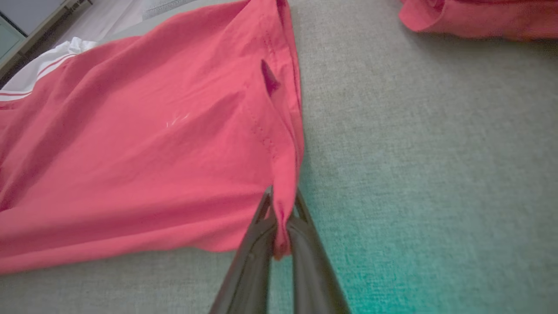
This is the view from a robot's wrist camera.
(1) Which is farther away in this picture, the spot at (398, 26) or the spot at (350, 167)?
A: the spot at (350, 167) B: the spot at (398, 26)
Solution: B
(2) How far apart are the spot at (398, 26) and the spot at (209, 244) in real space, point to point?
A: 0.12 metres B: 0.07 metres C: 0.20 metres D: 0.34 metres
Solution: C
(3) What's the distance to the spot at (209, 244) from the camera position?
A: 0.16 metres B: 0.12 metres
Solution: B
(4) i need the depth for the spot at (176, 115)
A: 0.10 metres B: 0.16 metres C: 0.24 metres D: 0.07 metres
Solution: B
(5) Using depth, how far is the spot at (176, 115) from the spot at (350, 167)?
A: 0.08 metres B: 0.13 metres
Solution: B
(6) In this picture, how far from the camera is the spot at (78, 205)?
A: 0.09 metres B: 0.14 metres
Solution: B
